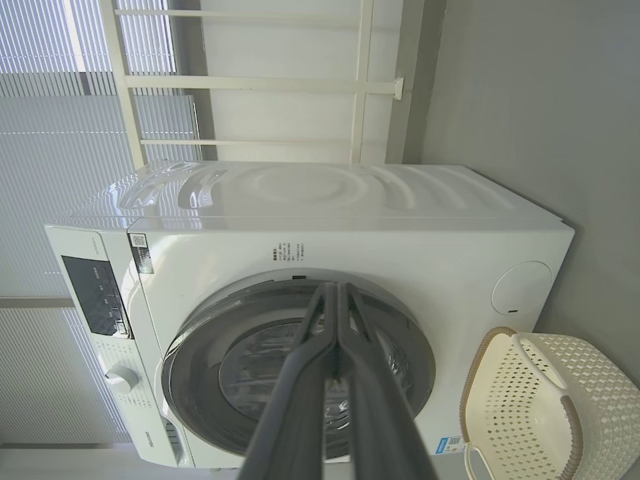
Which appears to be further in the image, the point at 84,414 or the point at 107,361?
the point at 84,414

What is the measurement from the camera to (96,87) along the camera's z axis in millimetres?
992

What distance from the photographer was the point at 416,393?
0.559 meters

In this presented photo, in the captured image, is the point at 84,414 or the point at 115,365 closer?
the point at 115,365

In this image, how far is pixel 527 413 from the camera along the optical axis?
58.5cm

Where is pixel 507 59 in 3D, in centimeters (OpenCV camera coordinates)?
(39.4, -38.2, 67.1)

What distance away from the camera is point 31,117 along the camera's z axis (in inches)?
40.09

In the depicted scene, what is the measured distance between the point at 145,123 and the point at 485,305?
106.1cm

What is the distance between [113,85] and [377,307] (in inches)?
41.47

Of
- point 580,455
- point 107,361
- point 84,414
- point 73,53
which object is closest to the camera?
point 580,455

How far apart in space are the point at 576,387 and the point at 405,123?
81.5cm

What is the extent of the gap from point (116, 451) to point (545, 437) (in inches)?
79.28

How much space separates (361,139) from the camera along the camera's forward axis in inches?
41.58

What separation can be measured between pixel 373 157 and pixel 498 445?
33.80 inches

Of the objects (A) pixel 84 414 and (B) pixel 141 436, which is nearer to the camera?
(B) pixel 141 436

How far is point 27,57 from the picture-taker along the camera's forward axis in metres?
0.948

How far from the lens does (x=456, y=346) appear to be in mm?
569

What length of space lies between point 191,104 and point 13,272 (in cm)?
97.6

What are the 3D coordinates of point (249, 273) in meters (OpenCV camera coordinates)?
(-0.101, 0.047, 0.474)

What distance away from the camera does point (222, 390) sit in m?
0.573

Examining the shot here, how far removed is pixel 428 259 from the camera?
0.478m

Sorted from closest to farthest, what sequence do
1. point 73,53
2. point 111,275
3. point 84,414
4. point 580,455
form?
point 580,455 → point 111,275 → point 73,53 → point 84,414

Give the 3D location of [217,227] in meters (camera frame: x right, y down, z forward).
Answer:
(-0.140, -0.017, 0.452)
